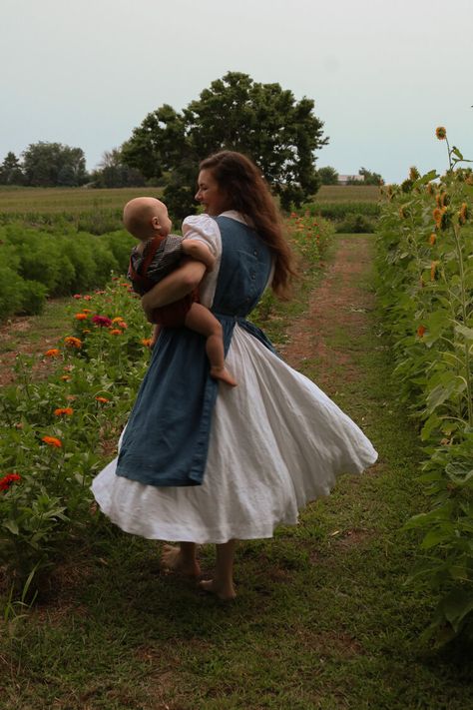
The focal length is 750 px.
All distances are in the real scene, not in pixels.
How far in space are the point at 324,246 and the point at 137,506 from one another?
624 inches

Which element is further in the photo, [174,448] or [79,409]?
[79,409]

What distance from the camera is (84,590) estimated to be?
3.03 metres

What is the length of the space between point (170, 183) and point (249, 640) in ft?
99.5

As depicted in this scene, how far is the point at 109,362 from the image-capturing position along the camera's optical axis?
5559 millimetres

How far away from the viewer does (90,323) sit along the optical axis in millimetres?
6891

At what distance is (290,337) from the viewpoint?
840cm

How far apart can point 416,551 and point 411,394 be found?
2115 millimetres

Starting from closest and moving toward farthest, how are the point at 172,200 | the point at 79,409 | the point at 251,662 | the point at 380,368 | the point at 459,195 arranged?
the point at 251,662 < the point at 79,409 < the point at 459,195 < the point at 380,368 < the point at 172,200

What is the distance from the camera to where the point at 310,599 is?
3066mm

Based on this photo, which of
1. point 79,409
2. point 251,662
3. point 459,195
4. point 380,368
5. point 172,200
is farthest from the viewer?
point 172,200

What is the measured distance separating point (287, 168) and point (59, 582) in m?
31.7

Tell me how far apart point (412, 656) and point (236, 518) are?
788 millimetres

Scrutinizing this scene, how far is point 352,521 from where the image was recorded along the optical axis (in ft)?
12.5

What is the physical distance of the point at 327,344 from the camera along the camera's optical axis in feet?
26.3

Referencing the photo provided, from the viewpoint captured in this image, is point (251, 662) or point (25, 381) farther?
point (25, 381)

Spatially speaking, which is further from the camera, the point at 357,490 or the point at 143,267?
the point at 357,490

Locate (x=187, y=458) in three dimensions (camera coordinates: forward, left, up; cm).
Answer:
(269, 18, -37)

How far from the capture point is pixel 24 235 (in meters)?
11.2

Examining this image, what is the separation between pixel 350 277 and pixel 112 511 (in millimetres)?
11862

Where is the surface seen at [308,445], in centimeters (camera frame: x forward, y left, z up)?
(300, -29, -37)

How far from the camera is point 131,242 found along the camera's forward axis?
14016mm

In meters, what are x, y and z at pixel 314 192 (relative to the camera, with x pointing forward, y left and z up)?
(34.72, -3.65, 7.57)
